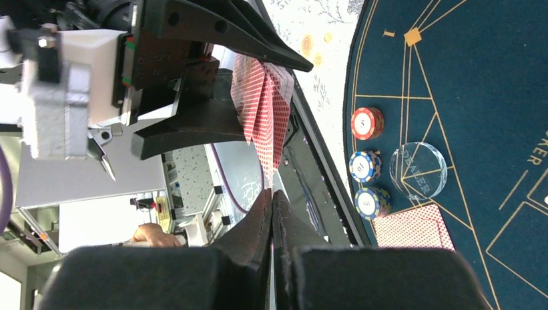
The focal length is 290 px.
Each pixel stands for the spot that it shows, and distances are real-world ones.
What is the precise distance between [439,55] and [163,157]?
8.287 feet

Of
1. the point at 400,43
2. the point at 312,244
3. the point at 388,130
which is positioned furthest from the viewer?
the point at 388,130

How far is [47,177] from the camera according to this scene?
2.07 meters

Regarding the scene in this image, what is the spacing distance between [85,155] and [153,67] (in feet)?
0.23

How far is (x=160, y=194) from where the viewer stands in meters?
2.36

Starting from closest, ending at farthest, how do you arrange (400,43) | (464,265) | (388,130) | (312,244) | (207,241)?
(464,265) < (312,244) < (400,43) < (388,130) < (207,241)

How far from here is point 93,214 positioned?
303.5cm

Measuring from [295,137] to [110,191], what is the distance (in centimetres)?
214.1

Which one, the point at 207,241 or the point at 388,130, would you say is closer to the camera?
the point at 388,130

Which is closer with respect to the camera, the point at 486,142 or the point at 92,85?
the point at 92,85

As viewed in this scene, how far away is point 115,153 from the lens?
7.722ft

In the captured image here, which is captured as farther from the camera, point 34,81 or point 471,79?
point 471,79

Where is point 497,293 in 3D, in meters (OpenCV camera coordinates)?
(0.201, 0.125, 0.254)

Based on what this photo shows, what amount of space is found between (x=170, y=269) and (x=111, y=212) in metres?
3.56

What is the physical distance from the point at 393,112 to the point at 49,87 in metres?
0.32

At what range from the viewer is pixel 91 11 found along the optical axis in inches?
7.90

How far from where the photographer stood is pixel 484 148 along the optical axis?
255mm

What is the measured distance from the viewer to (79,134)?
144 mm

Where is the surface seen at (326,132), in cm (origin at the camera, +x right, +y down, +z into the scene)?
(8.3, -3.6, 45.5)

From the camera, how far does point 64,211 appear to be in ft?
9.80

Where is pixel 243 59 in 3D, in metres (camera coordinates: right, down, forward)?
(-0.026, -0.080, 0.241)

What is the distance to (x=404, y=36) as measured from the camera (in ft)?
1.03

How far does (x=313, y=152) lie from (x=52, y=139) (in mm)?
396
